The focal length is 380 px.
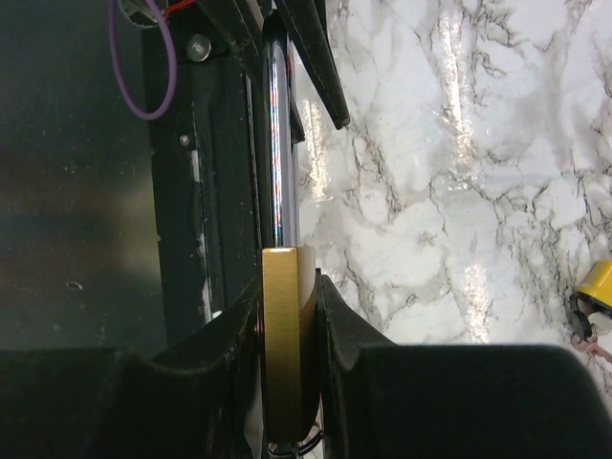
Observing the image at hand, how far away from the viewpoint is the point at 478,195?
34.5 cm

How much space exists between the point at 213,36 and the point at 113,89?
145 mm

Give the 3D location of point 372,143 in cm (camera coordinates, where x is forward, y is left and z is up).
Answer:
(37.0, -6.3, 8.6)

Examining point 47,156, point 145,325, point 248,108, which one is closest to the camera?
point 248,108

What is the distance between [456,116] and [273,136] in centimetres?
30.0

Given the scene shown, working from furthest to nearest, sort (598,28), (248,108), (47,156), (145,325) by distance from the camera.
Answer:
(47,156) → (145,325) → (248,108) → (598,28)

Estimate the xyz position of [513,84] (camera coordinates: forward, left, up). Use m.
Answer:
(0.332, -0.184, 0.131)

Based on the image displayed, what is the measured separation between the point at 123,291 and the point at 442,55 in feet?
1.440

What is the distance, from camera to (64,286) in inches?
19.15

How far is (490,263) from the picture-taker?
34.5 centimetres

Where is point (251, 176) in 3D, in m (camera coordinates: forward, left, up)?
(0.411, 0.063, 0.060)

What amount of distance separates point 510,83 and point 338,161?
170 mm

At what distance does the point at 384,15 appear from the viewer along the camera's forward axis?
0.360 m

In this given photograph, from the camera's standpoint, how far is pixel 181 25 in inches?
16.43

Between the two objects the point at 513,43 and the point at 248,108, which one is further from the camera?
the point at 248,108

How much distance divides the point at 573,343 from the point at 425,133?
23.1 centimetres

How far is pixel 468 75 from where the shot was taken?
0.343 m

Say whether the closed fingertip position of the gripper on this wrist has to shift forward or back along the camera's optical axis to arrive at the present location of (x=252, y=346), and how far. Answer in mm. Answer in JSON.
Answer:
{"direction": "back", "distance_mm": 41}

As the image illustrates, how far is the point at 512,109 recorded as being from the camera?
1.095 feet

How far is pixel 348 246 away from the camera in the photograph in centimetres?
38.1

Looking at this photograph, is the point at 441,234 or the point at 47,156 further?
the point at 47,156

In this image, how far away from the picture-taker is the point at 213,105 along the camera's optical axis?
1.362ft

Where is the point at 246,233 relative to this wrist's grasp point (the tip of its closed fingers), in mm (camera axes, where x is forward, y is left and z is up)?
(265, 62, 17)

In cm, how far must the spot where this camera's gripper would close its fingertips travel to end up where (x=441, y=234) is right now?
24.6

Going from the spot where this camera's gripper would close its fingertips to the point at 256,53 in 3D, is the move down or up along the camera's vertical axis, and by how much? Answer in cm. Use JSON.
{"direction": "up", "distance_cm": 6.9}

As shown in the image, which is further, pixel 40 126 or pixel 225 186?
pixel 40 126

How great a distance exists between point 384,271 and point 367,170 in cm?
10.1
